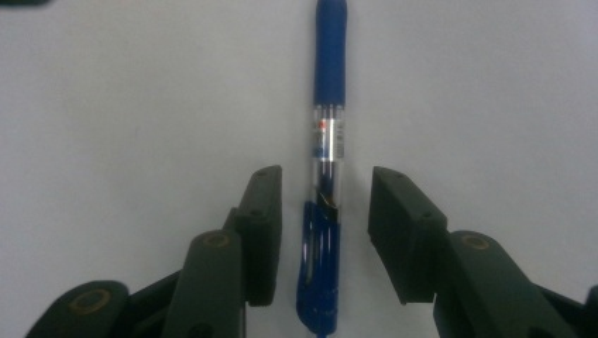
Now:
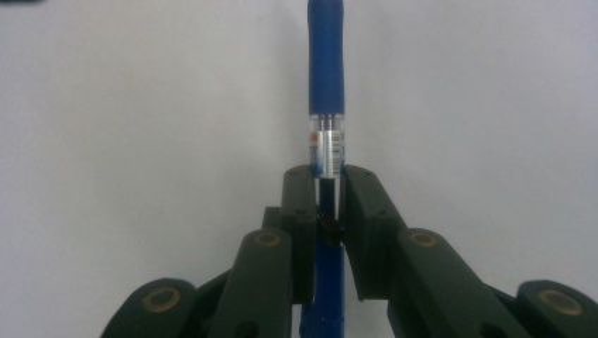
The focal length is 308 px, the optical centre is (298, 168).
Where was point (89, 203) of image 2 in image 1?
[55, 125]
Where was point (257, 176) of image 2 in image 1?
[247, 110]
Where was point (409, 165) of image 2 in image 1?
[416, 111]
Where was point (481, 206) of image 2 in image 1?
[488, 163]
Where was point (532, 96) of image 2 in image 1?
[561, 45]
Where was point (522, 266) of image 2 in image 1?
[521, 230]
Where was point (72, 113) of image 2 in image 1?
[36, 17]
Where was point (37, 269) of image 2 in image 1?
out of view
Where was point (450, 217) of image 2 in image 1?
[453, 172]
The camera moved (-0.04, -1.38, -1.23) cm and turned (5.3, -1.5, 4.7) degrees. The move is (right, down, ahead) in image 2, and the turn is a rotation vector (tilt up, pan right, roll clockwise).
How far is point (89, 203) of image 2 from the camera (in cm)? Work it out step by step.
Match in image 1: (55, 125)
Lens distortion: small
Without the rotation = (55, 125) rotated by (-5.3, 1.5, -4.7) degrees = (68, 173)
Parallax in y = 173 − 203 = -30 px
Pixels from centre = 173 − 168 = 5 px
Depth = (focal length × move down − pixels from centre × move ahead) / parallax = (308 × (-1.38) − 5 × (-1.23)) / (-30) = (-425.04 − (-6.15)) / (-30) = -418.89 / (-30) = 14.0 cm
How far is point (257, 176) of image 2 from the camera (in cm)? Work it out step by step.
Match in image 1: (247, 110)
Lens distortion: small
Without the rotation = (247, 110) rotated by (-5.3, 1.5, -4.7) degrees = (252, 143)
Parallax in y = 143 − 176 = -33 px
Pixels from centre = 143 − 168 = -25 px
Depth = (focal length × move down − pixels from centre × move ahead) / parallax = (308 × (-1.38) − (-25) × (-1.23)) / (-33) = (-425.04 − 30.75) / (-33) = -455.79 / (-33) = 13.8 cm
